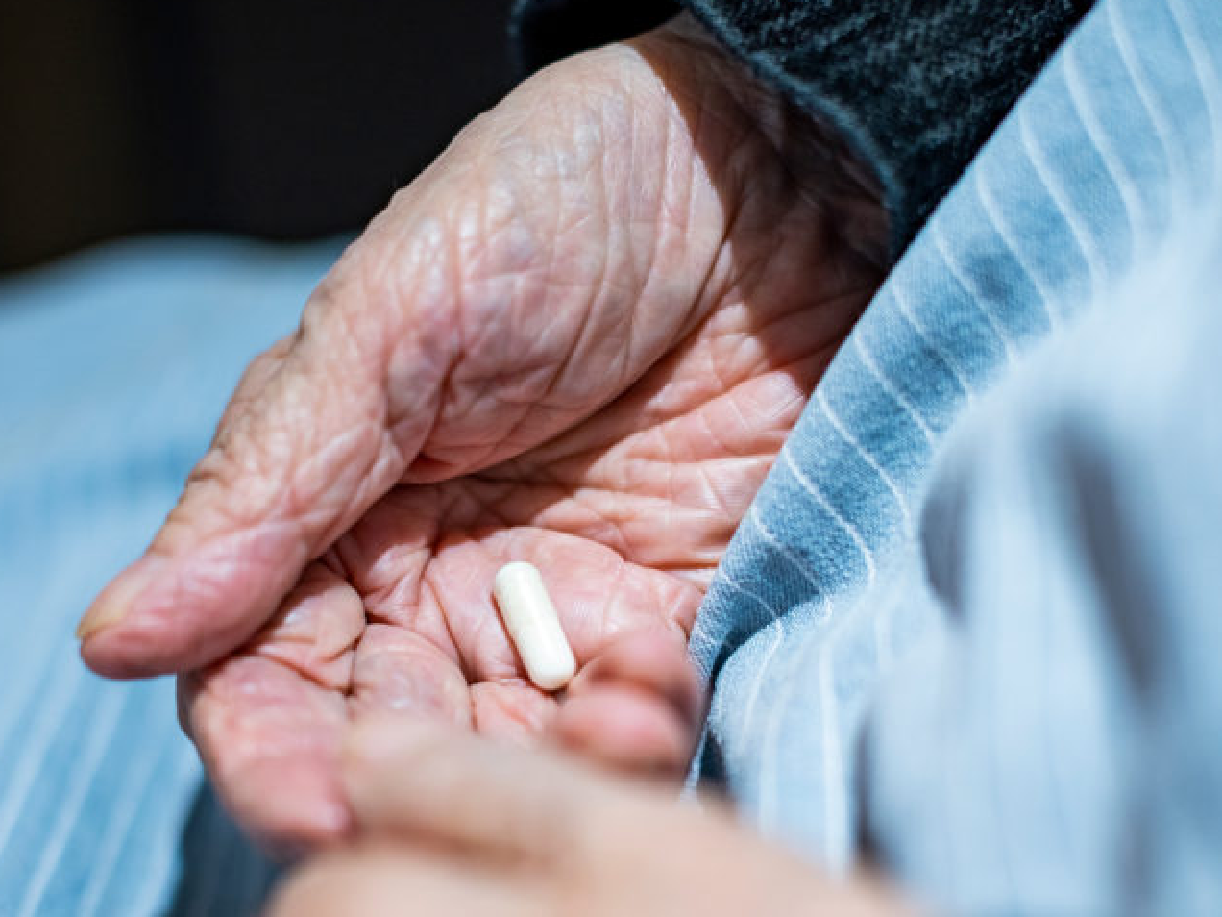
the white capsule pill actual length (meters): 0.018
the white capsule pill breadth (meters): 0.007
